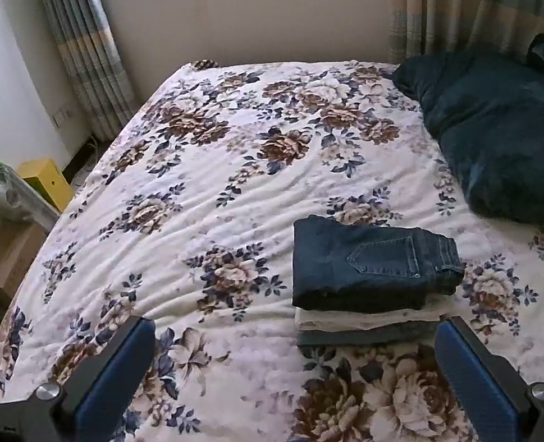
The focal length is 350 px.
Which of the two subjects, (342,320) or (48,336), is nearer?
(342,320)

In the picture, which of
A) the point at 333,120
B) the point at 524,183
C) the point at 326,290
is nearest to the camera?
the point at 326,290

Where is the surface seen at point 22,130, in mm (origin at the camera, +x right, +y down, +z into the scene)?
(-1561, -549, 1683)

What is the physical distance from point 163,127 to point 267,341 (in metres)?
0.975

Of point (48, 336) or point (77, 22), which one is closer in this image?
point (48, 336)

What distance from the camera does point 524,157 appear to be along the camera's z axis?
0.719 metres

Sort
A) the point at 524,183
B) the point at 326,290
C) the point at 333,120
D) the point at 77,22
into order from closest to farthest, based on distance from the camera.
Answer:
the point at 326,290, the point at 524,183, the point at 333,120, the point at 77,22

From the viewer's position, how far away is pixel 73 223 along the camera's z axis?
1.029m

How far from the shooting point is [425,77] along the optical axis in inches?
45.25

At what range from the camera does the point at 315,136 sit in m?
1.127

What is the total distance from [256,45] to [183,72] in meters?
0.457

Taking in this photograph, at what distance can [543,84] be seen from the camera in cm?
78.5

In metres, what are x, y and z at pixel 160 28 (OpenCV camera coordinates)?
(-0.689, -1.155, 1.777)

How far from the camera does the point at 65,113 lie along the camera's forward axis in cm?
202.9

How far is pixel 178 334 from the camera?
721 millimetres

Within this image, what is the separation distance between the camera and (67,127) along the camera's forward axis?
6.756 feet

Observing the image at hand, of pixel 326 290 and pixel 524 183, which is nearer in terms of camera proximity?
pixel 326 290

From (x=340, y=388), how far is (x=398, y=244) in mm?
308

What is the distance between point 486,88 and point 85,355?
136.1cm

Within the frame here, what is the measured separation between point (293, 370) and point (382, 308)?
0.705ft

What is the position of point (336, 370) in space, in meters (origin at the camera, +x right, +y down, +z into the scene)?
(0.123, 0.296, 0.630)

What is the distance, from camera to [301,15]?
159.6 cm

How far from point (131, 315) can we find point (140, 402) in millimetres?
218
